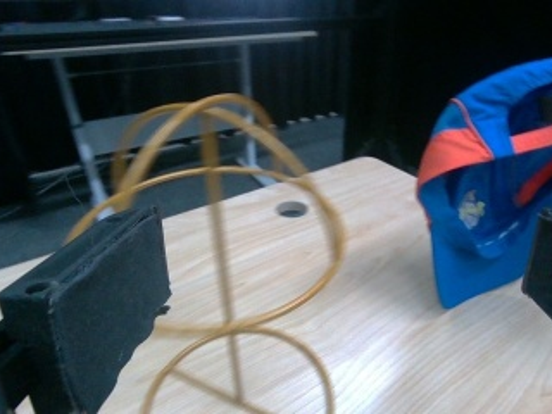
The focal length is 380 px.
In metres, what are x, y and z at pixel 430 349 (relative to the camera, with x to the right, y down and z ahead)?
(0.154, 0.142, 0.358)

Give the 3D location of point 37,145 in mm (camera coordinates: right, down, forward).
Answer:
(-1090, -281, 1818)

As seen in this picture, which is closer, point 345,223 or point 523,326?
point 523,326

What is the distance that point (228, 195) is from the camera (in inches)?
72.77

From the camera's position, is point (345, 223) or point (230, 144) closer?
point (345, 223)

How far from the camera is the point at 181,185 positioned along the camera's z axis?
1952 millimetres

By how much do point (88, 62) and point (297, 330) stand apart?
1.675m

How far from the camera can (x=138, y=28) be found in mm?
1077

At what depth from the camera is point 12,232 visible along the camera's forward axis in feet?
5.369

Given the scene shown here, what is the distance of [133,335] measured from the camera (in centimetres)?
8.0

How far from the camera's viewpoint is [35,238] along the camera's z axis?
1585mm

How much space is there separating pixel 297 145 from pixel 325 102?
559mm

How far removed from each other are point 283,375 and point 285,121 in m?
2.409

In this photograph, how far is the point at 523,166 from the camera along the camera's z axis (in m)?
0.358

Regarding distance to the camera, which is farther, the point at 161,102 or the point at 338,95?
the point at 338,95

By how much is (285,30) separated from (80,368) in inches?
56.00

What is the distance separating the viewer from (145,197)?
1.857 meters
